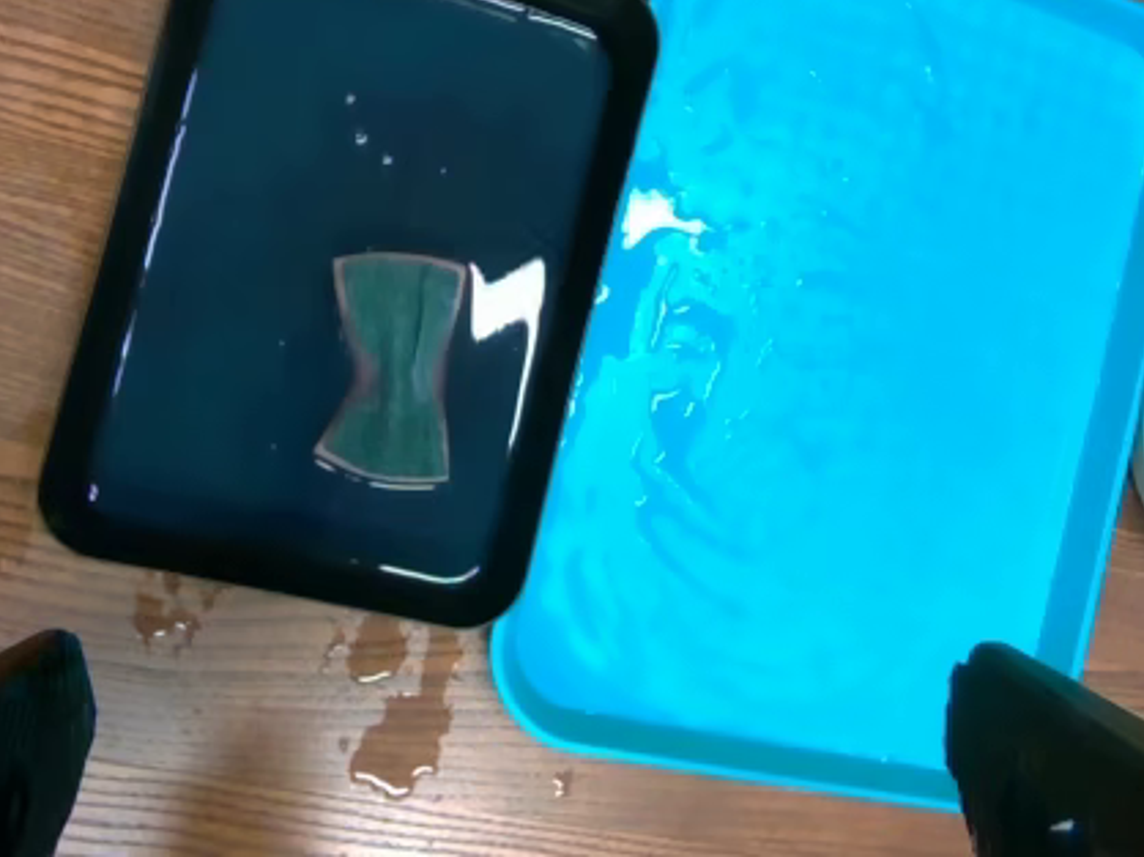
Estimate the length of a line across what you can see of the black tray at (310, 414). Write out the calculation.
Physical size ≈ 19.4 cm
Edges: (120, 192), (585, 316)
Size in pixels = √((585 − 120)² + (316 − 192)²) = 481 px
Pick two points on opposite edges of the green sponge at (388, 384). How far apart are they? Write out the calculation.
Physical size ≈ 9.2 cm
Edges: (379, 482), (402, 256)
Size in pixels = √((402 − 379)² + (482 − 256)²) = 227 px
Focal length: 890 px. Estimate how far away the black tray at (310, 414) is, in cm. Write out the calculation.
Distance from the camera = focal length × physical size / size in pixels = 890 × 19.4 / 481 = 35.9 cm
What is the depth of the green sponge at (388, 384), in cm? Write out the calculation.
Distance from the camera = focal length × physical size / size in pixels = 890 × 9.2 / 227 = 36.1 cm
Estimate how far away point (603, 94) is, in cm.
39.5
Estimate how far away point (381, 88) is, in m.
0.374
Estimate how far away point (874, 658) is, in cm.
43.4
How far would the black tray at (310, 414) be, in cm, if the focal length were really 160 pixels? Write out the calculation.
Distance from the camera = focal length × physical size / size in pixels = 160 × 19.4 / 481 = 6.5 cm
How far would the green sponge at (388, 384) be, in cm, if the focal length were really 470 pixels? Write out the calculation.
Distance from the camera = focal length × physical size / size in pixels = 470 × 9.2 / 227 = 19.0 cm
